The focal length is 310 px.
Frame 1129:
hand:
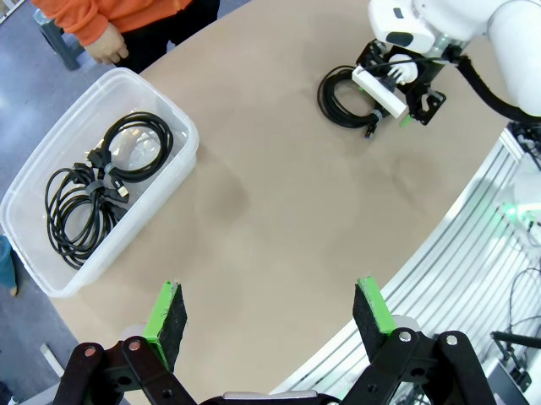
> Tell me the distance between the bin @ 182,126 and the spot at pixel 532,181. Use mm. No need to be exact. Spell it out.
eight hundred fifty-two millimetres
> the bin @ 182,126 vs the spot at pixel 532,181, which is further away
the spot at pixel 532,181
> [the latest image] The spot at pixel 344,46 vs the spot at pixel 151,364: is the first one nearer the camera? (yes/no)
no
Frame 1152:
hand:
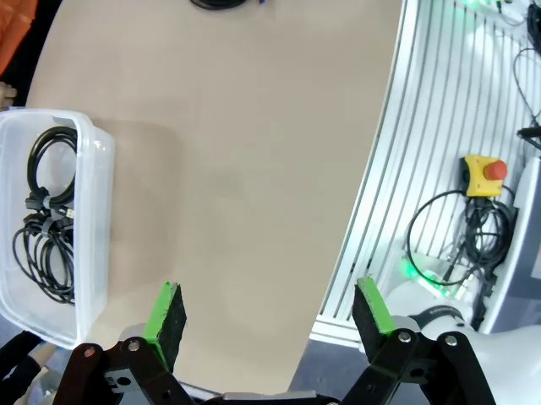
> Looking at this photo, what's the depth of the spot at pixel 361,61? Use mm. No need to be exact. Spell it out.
three hundred ninety-two millimetres
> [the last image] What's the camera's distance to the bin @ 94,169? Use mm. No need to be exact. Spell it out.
three hundred forty-six millimetres
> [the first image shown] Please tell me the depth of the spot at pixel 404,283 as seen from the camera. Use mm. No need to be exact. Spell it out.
six hundred twenty-six millimetres
